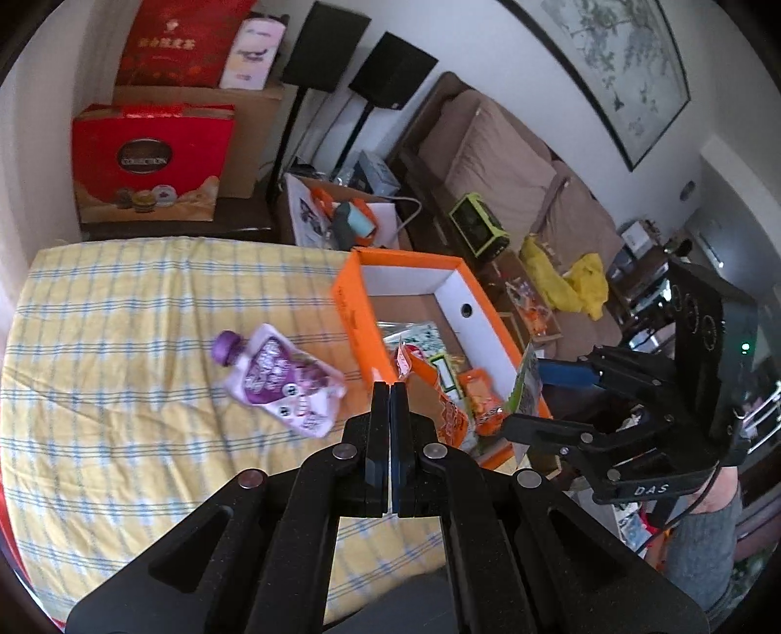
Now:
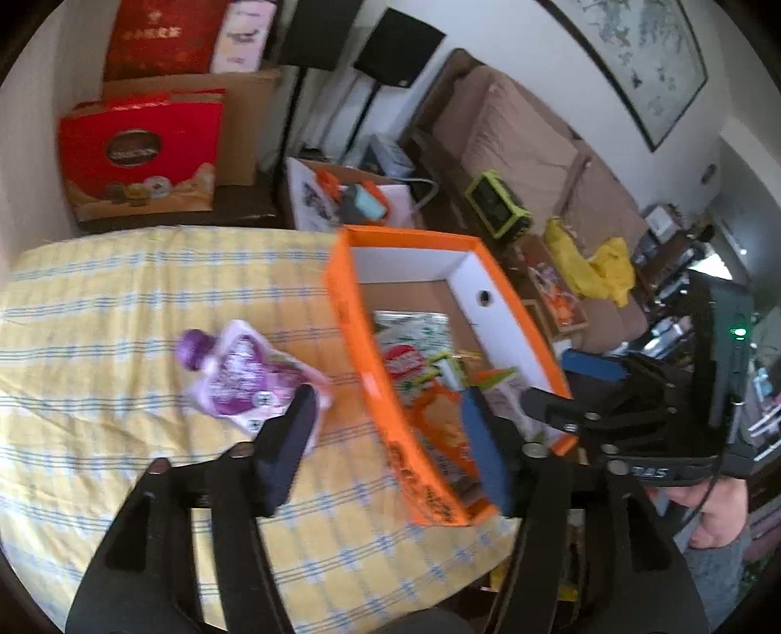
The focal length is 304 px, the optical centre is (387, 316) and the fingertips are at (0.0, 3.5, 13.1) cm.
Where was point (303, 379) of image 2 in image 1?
[323, 374]
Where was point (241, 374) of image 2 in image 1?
[270, 369]
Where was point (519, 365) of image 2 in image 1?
[496, 368]
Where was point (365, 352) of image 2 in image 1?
[378, 354]
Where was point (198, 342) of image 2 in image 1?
[232, 342]
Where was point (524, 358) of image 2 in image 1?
[501, 362]
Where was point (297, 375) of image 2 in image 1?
[317, 370]
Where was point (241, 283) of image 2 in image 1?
[261, 292]
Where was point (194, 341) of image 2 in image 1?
[228, 341]
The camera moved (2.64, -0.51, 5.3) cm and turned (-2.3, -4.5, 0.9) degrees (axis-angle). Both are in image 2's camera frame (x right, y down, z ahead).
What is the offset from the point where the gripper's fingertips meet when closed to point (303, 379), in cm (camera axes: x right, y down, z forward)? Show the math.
Same point in image 1: (323, 374)
Lens distortion: small
Without the rotation = (323, 374) rotated by (2.3, 4.5, -0.9) degrees = (349, 362)
Shift in x = 349 - 303 = 46 px
Pixels from centre = 349 - 387 = -38 px
Depth = (focal length * move right - pixels from centre * move ahead) / shift = (304 * 2.64 - (-38) * 5.3) / 46 = (802.56 - (-201.4)) / 46 = 1003.96 / 46 = 21.8 cm
Right of the camera ~ -6.2 cm
Down from the camera ~ 4.7 cm
Offset = (right, down, depth) - fingertips = (-6.2, 4.7, 21.8) - (0.0, 3.5, 13.1) = (-6.2, 1.2, 8.7) cm
Would closing now pinch that exact spot? no
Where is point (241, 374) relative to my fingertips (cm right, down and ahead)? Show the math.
Same point in image 1: (270, 369)
Lens distortion: too large to triangulate
Depth ~ 19.8 cm
Right of the camera ~ -10.5 cm
Down from the camera ~ 4.2 cm
Offset = (right, down, depth) - fingertips = (-10.5, 4.2, 19.8) - (0.0, 3.5, 13.1) = (-10.5, 0.7, 6.7) cm
Would closing now pinch that exact spot? no
